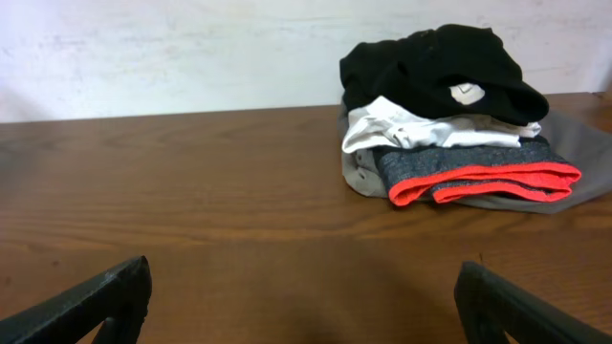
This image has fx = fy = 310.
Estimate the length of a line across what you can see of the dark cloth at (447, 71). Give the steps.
Physical span ≈ 23.1 cm
Edge pixels: (339, 63), (522, 77)
Span in the image = √((522 − 339)² + (77 − 63)²) = 184 px
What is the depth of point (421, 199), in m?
0.322
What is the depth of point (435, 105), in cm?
31.4
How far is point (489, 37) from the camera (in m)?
0.380
